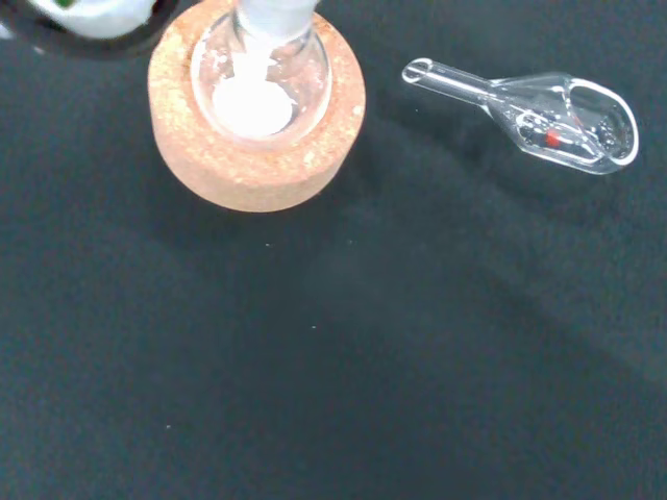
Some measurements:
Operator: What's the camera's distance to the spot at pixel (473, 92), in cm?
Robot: 27.1 centimetres
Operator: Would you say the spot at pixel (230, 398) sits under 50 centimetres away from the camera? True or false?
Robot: True
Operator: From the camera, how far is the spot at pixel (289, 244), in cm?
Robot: 25.0 centimetres
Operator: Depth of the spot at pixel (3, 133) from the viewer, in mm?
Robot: 237 millimetres
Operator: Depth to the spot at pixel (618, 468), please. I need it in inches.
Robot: 10.0 inches
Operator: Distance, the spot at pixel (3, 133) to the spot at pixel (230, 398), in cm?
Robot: 12.8 centimetres
